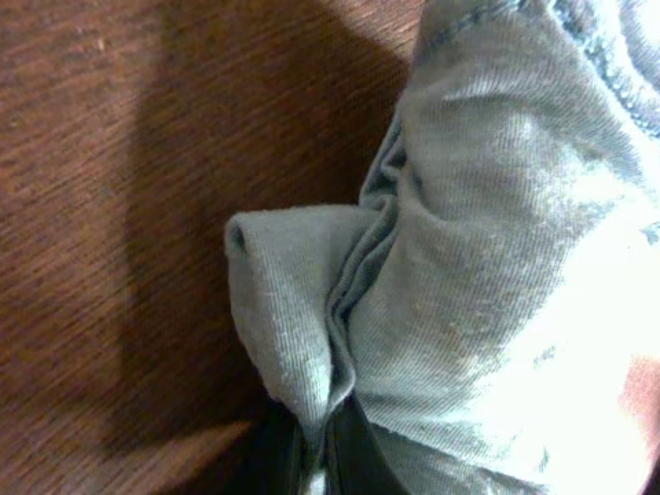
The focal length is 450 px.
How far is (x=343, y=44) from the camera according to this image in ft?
0.288

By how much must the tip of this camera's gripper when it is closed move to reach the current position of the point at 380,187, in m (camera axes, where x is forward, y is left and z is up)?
(0.002, -0.014, 0.047)

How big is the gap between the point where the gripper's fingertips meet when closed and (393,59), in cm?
7.7

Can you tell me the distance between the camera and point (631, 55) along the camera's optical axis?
0.084m

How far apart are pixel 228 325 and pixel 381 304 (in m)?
0.030

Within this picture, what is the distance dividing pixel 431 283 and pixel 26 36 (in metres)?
0.070

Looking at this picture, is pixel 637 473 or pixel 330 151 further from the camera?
pixel 637 473

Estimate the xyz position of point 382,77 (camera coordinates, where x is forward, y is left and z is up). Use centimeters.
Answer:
(9.6, -1.1, 3.6)

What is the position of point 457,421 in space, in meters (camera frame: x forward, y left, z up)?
(0.086, -0.024, -0.033)

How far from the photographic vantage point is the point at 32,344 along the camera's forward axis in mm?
65

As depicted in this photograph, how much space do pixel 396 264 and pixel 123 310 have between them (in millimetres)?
48

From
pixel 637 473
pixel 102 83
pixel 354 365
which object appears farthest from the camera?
pixel 637 473

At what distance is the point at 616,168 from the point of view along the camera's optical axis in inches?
3.19

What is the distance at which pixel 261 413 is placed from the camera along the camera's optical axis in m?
0.096

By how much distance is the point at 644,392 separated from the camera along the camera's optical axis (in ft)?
0.934

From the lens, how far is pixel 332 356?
3.27 inches

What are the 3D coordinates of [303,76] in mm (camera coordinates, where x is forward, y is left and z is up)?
(84, 5, 32)

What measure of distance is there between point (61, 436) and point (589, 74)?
0.106 metres

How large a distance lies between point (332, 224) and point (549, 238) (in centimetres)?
3.8

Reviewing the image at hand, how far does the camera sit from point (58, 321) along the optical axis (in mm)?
67

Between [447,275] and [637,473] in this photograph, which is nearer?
[447,275]

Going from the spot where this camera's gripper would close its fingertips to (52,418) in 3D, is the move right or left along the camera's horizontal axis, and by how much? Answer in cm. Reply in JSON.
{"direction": "left", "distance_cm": 4.1}

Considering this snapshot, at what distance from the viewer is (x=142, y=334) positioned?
7.6 cm

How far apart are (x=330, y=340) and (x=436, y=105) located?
47 mm

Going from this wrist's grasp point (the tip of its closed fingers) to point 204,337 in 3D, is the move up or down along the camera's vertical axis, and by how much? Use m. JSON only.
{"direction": "up", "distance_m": 0.017}

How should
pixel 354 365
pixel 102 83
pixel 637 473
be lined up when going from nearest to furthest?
pixel 102 83 → pixel 354 365 → pixel 637 473
